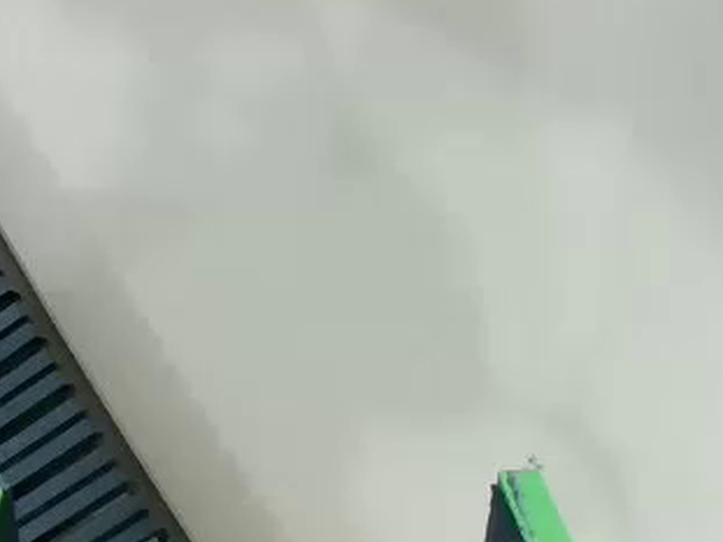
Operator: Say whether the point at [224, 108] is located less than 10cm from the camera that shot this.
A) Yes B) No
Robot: B)
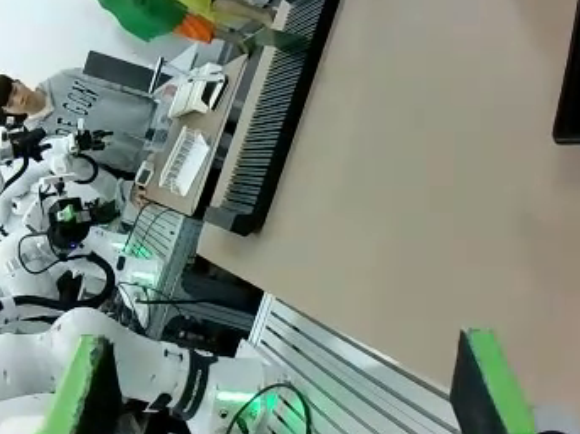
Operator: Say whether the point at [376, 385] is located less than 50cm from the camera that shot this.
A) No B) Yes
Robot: A)
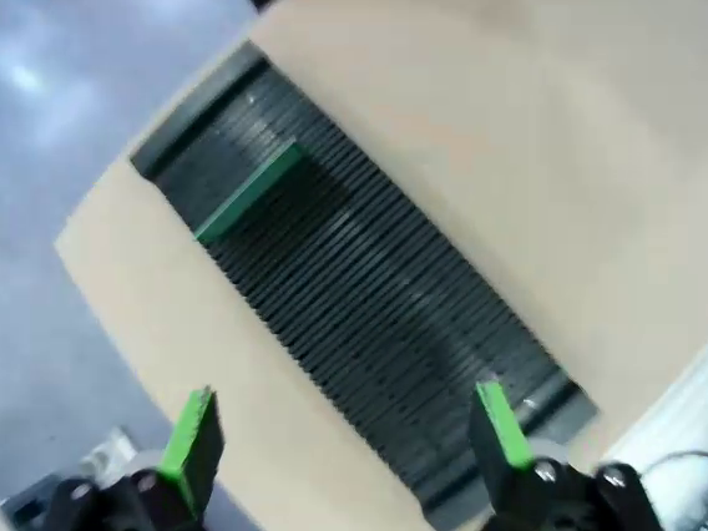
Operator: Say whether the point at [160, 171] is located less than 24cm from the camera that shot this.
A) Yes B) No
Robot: B)
